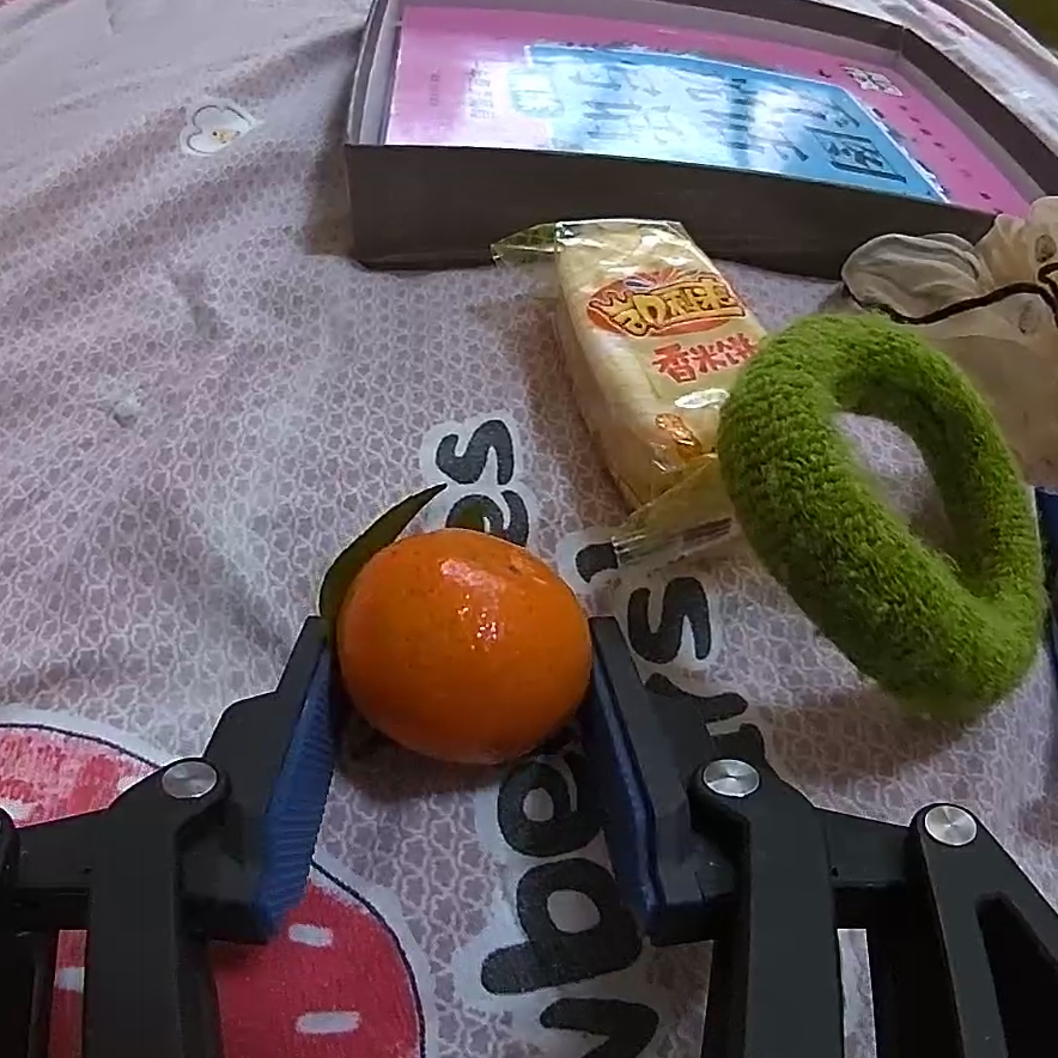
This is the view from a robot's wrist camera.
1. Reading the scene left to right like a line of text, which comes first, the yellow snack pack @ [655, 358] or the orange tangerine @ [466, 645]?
The orange tangerine
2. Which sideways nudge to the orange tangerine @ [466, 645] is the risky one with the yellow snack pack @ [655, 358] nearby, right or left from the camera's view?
Right
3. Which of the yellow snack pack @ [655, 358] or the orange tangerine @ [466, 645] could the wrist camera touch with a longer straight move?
The yellow snack pack
